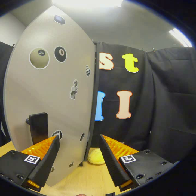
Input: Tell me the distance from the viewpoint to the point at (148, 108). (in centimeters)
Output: 90.0 cm
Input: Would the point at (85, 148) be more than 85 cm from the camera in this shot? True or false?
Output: false
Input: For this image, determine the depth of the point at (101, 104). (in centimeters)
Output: 88.1 cm
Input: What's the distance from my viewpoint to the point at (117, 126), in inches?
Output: 35.1 in
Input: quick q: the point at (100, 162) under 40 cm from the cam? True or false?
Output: false
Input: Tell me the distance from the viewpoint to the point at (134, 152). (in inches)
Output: 3.4 in
